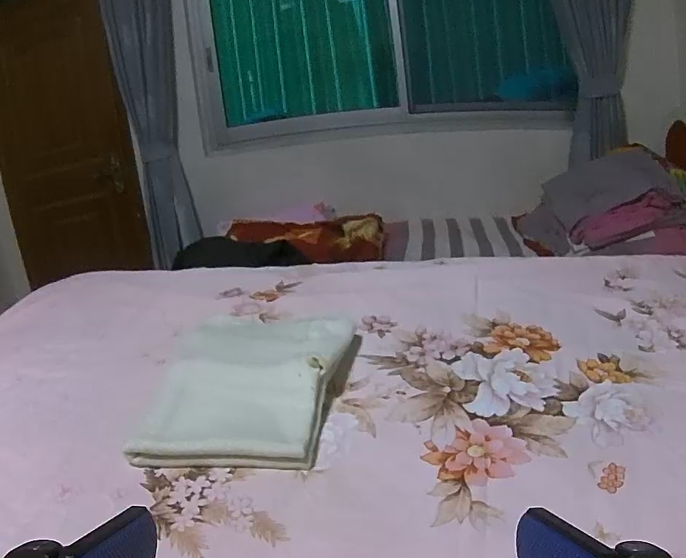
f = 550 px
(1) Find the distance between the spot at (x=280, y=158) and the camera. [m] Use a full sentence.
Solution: From the viewpoint of this photo, the spot at (x=280, y=158) is 2.31 m away.
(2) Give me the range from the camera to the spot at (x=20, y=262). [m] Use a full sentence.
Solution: The camera sees the spot at (x=20, y=262) at a depth of 2.60 m.
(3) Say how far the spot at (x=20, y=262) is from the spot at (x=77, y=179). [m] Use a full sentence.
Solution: The Euclidean distance from the spot at (x=20, y=262) to the spot at (x=77, y=179) measures 0.62 m.
